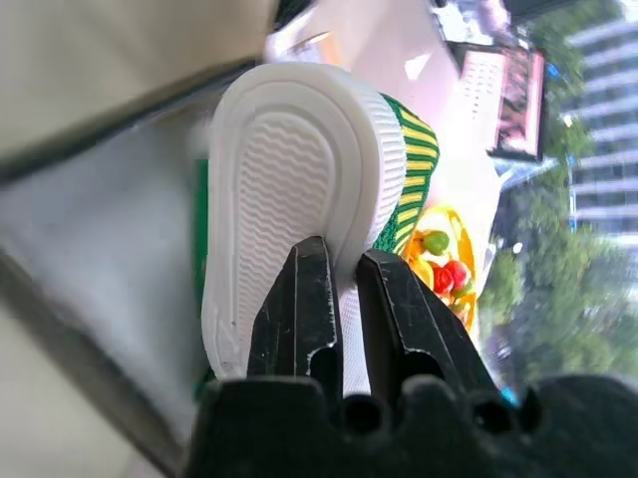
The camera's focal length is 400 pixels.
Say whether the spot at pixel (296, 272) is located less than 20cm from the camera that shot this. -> Yes
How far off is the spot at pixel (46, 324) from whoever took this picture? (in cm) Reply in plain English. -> The distance between the camera and the spot at pixel (46, 324) comes out to 17.7cm.
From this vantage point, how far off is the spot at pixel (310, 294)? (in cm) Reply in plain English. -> The estimated depth of the spot at pixel (310, 294) from the camera is 7.3cm.
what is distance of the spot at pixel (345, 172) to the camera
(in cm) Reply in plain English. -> Seen from the camera, the spot at pixel (345, 172) lies at a depth of 9.1cm.
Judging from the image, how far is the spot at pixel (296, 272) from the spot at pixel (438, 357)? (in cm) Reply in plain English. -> In the real scene, the spot at pixel (296, 272) and the spot at pixel (438, 357) are separated by 3.1cm, point to point.
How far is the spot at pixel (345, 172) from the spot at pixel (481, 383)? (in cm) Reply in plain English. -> The distance separating the spot at pixel (345, 172) and the spot at pixel (481, 383) is roughly 5.2cm.
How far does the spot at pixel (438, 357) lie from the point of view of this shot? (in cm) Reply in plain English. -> Measured from the camera, the spot at pixel (438, 357) is 6.3cm away.
